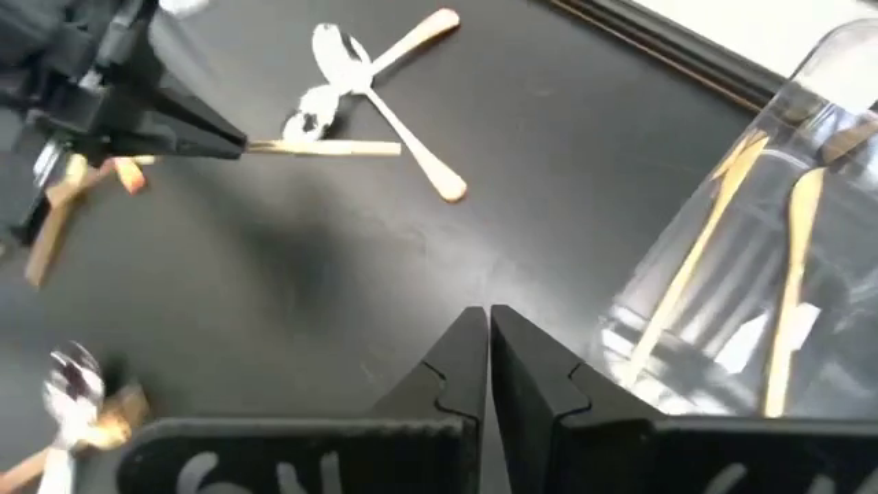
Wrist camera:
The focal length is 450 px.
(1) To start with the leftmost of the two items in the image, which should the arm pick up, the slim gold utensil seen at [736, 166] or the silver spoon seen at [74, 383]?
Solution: The silver spoon
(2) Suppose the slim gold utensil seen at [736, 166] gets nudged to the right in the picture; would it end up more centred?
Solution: No
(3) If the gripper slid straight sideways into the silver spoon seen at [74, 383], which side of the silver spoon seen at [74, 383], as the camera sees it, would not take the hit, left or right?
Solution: Left
